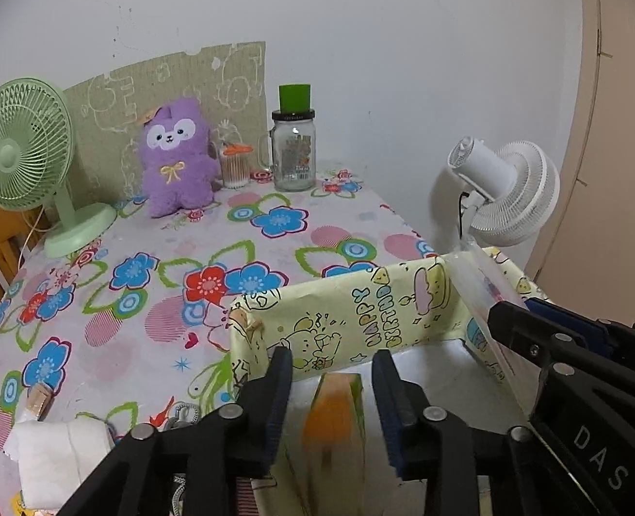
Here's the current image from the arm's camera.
If you measured straight from the purple plush located at [176, 157] to the gift-wrap-covered box located at [375, 308] with a ruler, what would you get? Use inches. Round it. Don't use digits. seventeen inches
What's the camera depth reading for the point at [491, 195]? Use inches. Round it. Don't use digits. twenty-four inches
Looking at this photo, what's the depth of the purple plush located at [176, 157]? Use inches. Round it. Don't use digits. seventeen inches
distance camera the gift-wrap-covered box located at [375, 308]
Use inches. Round it. Don't use digits. seven inches
How much greater is the camera distance to the point at [100, 167] than to the counter located at [171, 279]? Use inches. Round it. Don't use digits. six inches
